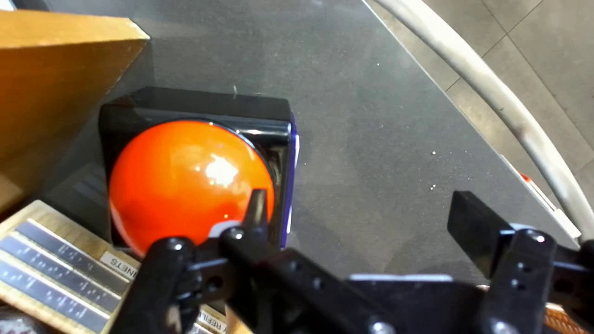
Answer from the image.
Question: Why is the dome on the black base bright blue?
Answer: The dome isn't blue; it is orange-red.

Question: What's the distance to the big orange-red dome button at <181, 181> from the camera position, in inches?
Answer: 6.5 inches

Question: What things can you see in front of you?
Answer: I can see an orange-red dome on a black base, a dark grey surface, a brown object at the edge, a curved pale tube, a tiled floor and my black gripper fingers.

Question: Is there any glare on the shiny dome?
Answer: Yes, a bright white reflection.

Question: Find the real distance, not the image one, between the point at <61, 79> and the big orange-red dome button at <181, 181>. I need it in inches.
Answer: 3.1 inches

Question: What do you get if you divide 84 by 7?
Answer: Dividing 84 by 7 gives 12.

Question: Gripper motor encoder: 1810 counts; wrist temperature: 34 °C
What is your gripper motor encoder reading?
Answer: My gripper motor encoder reads 1810 counts.

